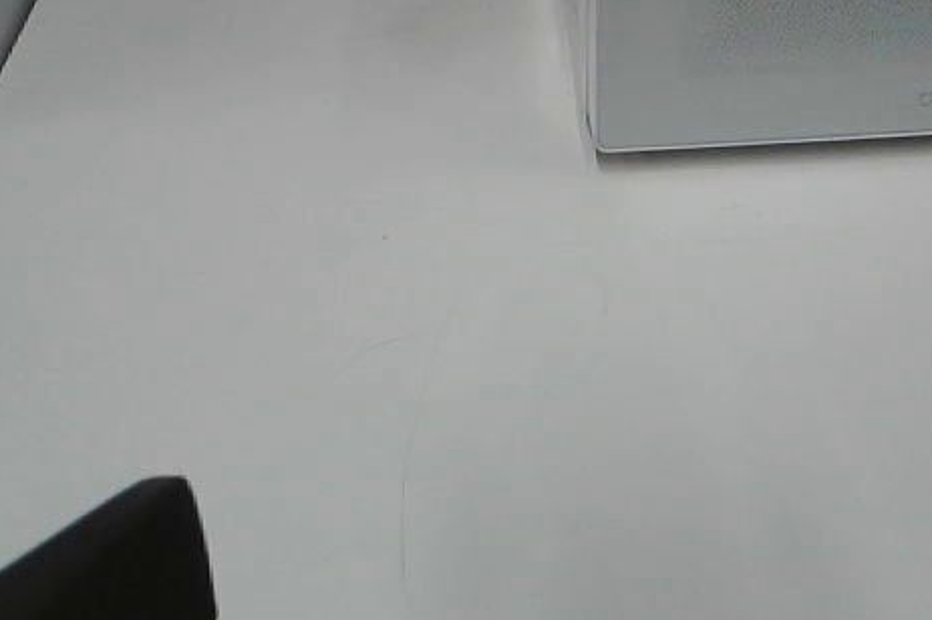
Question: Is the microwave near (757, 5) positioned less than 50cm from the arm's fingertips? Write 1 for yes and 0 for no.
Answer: 1

